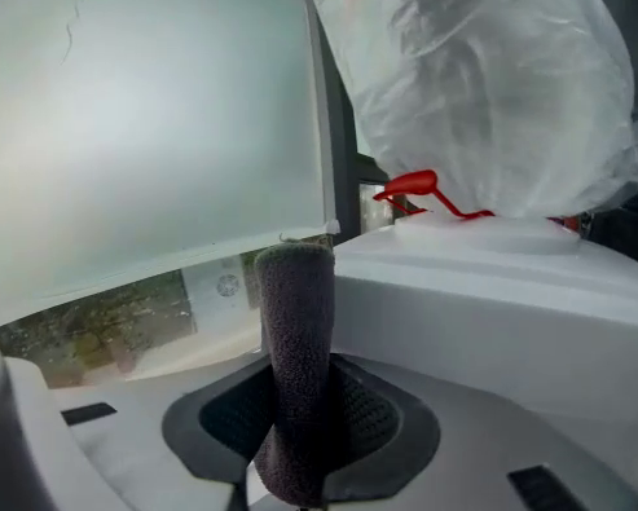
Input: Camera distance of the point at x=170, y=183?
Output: I'd estimate 378 mm.
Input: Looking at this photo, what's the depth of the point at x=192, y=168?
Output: 414 mm from the camera.
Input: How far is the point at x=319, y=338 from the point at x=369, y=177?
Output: It comes to 916 mm.
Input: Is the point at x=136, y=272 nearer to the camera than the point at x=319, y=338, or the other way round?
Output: The point at x=319, y=338 is closest.
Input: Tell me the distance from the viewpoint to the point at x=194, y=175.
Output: 421 mm from the camera.
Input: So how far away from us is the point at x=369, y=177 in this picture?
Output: Maybe 872 mm.
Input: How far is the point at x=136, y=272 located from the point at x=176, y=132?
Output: Around 352 mm.
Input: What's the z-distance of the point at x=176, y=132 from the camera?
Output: 365 mm.
